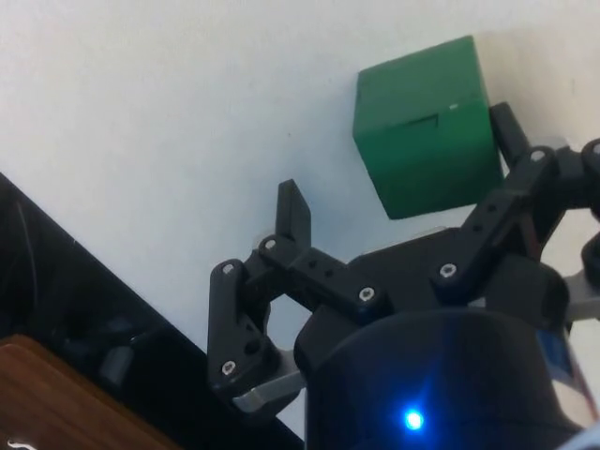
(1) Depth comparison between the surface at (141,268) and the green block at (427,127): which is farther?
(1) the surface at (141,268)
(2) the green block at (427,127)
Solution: 1
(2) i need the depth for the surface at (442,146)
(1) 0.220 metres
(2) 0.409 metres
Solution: 1
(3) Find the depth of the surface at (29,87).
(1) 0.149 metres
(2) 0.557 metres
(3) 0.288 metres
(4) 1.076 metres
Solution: 3
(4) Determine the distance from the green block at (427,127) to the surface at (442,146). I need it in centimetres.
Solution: 1.1 centimetres
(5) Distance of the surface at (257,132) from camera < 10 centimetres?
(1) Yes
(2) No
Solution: 2
